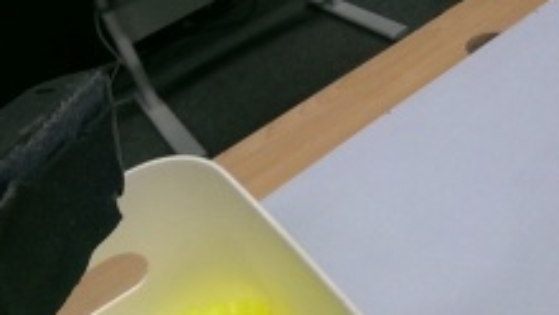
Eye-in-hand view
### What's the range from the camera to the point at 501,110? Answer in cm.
42.7 cm.

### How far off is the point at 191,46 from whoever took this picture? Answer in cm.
200.7 cm.

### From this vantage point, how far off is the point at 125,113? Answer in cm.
182.0 cm.

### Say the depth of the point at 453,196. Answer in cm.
37.7 cm.

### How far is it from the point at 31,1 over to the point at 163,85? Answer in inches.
20.4 in.

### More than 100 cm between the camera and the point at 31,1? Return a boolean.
True

